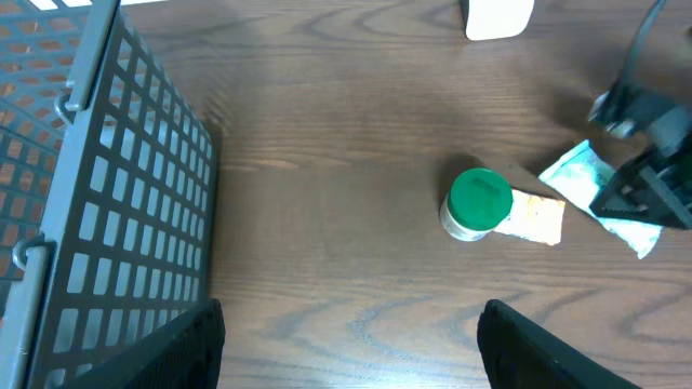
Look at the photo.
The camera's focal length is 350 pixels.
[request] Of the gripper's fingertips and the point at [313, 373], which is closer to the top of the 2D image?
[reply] The gripper's fingertips
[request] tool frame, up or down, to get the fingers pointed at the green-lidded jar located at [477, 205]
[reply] down
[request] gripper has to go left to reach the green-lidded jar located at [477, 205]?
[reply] Nope
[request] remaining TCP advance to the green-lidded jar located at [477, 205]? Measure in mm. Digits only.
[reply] 255
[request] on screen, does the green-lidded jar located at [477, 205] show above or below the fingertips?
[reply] Above
